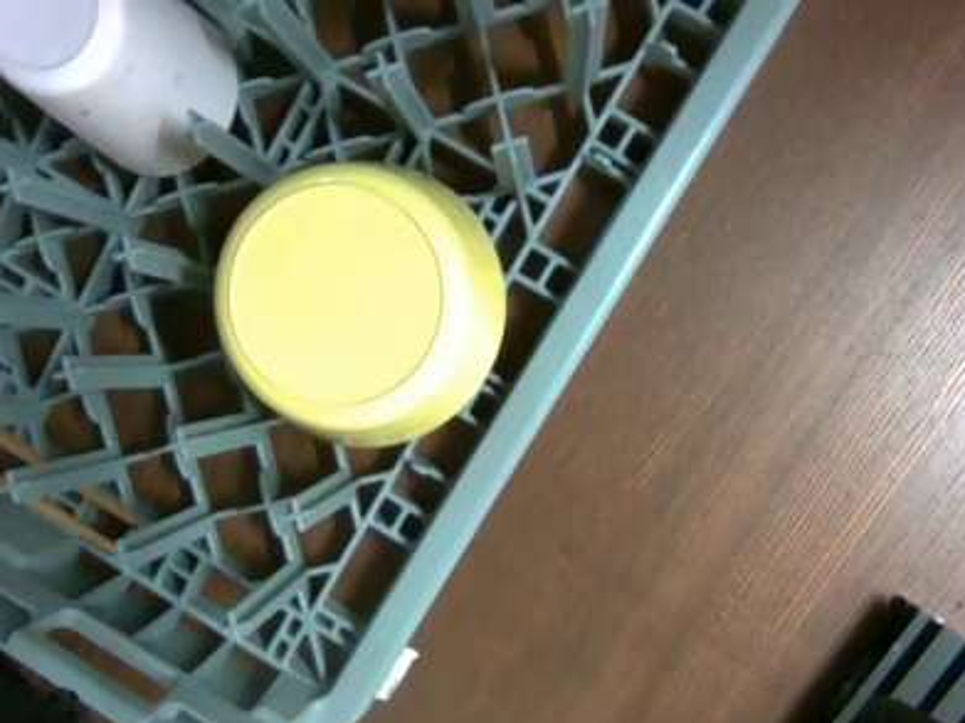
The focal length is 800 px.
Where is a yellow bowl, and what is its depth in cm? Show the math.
Position in the image: (361, 292)
Opposite edges: (220, 268), (500, 338)
Size in pixels = sqrt((500 - 220)**2 + (338 - 268)**2) = 289 px
Actual size ~ 11.0 cm
Distance = focal length * actual size / size in pixels = 800 * 11.0 / 289 = 30.4 cm
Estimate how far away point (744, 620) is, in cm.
38.5
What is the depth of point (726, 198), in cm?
36.3
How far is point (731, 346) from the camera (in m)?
0.371
